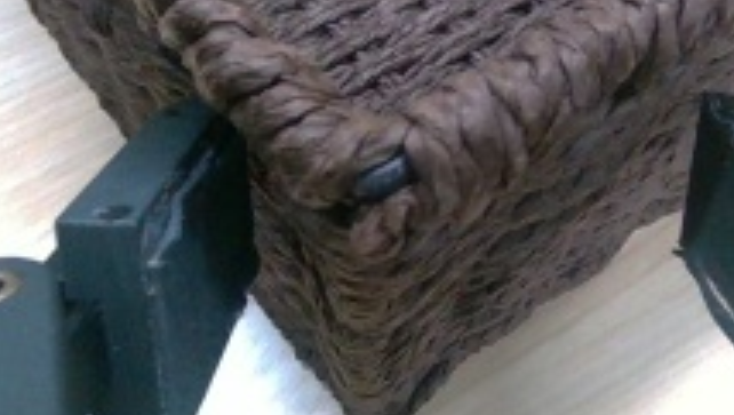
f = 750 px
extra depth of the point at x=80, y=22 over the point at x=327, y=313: 0.06 metres
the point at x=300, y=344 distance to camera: 0.16 metres
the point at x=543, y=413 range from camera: 0.17 metres
